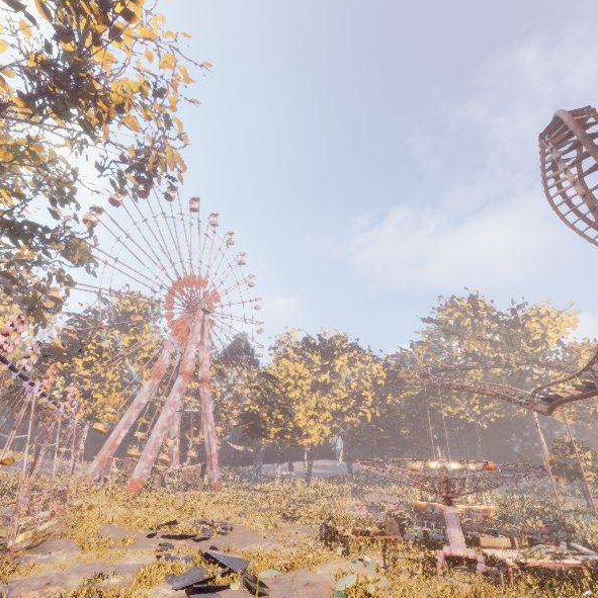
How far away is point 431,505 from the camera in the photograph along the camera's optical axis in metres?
32.7

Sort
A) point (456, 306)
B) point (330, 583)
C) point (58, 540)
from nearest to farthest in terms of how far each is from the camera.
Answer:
point (330, 583) → point (58, 540) → point (456, 306)

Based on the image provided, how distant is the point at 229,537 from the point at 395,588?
1228cm

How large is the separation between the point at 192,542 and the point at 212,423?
1329 inches

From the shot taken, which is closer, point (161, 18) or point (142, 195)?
point (161, 18)

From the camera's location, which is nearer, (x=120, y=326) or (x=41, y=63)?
(x=41, y=63)

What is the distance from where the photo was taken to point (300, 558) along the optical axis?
13542mm

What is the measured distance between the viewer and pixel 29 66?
50.2 feet

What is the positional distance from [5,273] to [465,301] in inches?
3189

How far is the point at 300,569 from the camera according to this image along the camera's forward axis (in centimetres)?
1191

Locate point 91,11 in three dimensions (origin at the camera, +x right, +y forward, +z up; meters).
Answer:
(-9.05, 14.14, 12.52)

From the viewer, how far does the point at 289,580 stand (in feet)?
36.7

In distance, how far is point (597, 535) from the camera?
23.0 metres

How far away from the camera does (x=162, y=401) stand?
1953 inches

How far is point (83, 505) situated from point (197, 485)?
942 inches

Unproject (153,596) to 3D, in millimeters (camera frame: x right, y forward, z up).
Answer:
(-4365, 9615, -8909)

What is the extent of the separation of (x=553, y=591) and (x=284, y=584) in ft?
28.4

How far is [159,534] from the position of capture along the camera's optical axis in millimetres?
18492

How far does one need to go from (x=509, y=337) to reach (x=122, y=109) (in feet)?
229

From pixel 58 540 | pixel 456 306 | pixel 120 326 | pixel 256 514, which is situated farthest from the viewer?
pixel 456 306

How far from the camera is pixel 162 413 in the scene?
42291 mm

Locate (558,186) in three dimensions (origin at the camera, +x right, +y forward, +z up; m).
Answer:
(19.51, 24.56, 8.44)

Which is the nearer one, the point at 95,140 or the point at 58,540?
the point at 58,540
